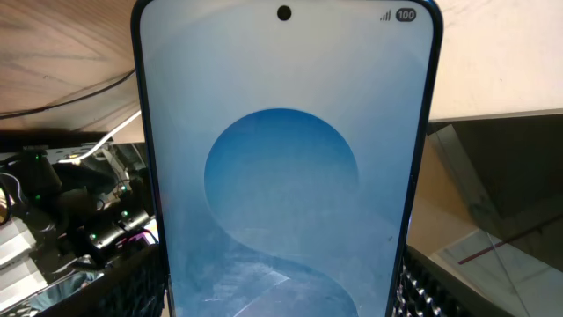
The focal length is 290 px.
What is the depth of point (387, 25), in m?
0.07
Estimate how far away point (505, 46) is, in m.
0.47
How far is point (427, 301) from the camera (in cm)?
7.4
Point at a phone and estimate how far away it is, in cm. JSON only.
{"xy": [286, 84], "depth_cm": 7.3}
